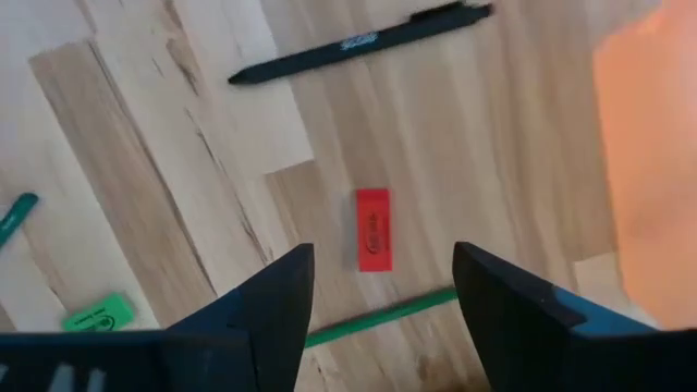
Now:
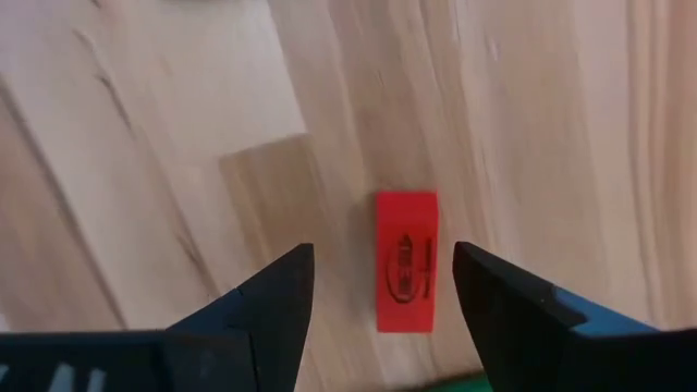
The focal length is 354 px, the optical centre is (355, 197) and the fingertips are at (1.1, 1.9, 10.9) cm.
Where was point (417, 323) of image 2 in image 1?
[383, 266]
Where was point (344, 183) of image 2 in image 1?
[337, 186]
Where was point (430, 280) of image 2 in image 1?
[389, 239]
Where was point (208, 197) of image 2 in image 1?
[259, 198]
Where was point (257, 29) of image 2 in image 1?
[285, 102]
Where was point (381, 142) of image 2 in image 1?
[357, 162]
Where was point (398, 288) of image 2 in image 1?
[370, 244]
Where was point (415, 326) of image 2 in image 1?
[382, 267]
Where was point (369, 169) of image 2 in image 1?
[351, 177]
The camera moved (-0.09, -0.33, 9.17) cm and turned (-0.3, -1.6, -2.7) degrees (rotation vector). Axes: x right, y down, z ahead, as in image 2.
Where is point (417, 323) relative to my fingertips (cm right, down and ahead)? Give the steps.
Match in image 1: (383, 266)
Lens distortion: small
Corrected for the turn = (383, 266) rotated by (0.3, 1.6, 2.7) degrees = (390, 266)
Disparity in y = 266 - 323 = -57 px
Pixels from centre = 266 - 197 = 69 px
Depth = (focal length * move down - pixels from centre * move ahead) / disparity = (354 * (-0.33) - 69 * 9.17) / (-57) = (-116.82 - 632.73) / (-57) = -749.55 / (-57) = 13.1 cm
Right of the camera = (x - centre x) * depth / focal length = (417 - 355) * 13.1 / 354 = 2.3 cm
Down from the camera = (y - centre y) * depth / focal length = (323 - 197) * 13.1 / 354 = 4.7 cm
From the fingertips = (right, down, depth) - fingertips = (2.3, 4.7, 13.1) - (1.1, 1.9, 10.9) = (1.2, 2.8, 2.2) cm
Would the fingertips close on that exact spot? no
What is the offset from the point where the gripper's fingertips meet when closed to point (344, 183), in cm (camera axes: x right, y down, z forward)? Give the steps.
Match in image 1: (337, 186)
Lens distortion: small
Corrected for the turn = (337, 186) rotated by (0.3, 1.6, 2.7) degrees = (347, 184)
Disparity in x = 347 - 344 = 3 px, too small to triangulate
Depth by eye ~ 12.0 cm
Right of the camera = (x - centre x) * depth / focal length = (344 - 355) * 12.0 / 354 = -0.4 cm
Down from the camera = (y - centre y) * depth / focal length = (183 - 197) * 12.0 / 354 = -0.5 cm
From the fingertips = (right, down, depth) - fingertips = (-0.4, -0.5, 12.0) - (1.1, 1.9, 10.9) = (-1.5, -2.4, 1.1) cm
Would the fingertips close on that exact spot? no
